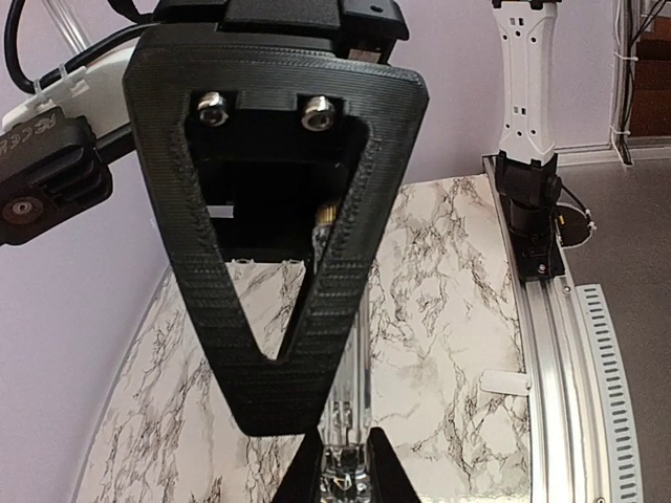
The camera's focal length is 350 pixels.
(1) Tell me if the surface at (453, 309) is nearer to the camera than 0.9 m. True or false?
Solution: true
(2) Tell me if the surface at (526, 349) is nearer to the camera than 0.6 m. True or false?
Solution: true
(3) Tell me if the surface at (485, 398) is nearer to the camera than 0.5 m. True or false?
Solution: true
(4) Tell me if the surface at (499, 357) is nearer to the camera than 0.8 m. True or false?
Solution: true
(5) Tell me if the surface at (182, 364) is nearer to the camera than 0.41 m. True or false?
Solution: false
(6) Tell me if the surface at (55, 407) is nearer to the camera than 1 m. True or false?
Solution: true
